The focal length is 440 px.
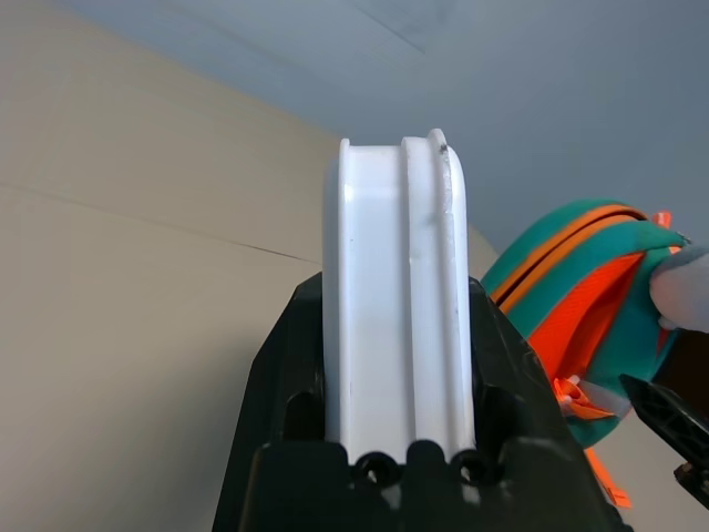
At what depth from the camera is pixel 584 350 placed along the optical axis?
14.34 inches

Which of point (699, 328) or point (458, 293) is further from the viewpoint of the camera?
point (699, 328)

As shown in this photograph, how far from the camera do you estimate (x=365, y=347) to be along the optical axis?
0.275 ft

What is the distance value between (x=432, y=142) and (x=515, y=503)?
0.067 m

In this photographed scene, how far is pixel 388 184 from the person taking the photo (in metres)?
0.089

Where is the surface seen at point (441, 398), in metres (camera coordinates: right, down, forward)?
(0.016, 0.024, 0.081)

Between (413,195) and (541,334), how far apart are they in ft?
0.994

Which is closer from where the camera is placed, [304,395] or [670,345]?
[304,395]

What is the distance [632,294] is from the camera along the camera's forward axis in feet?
1.126

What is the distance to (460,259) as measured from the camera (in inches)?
3.37

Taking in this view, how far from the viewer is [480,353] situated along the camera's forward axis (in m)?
0.086

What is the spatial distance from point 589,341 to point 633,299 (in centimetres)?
4.7

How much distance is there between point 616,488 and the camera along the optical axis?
550mm

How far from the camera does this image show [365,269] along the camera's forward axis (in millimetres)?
86

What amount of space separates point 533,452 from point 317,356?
0.042m

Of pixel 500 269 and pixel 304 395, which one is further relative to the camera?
pixel 500 269

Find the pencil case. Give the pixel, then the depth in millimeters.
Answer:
[397, 300], 85 millimeters

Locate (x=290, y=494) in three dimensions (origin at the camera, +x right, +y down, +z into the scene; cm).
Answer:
(-0.9, 3.1, 6.0)
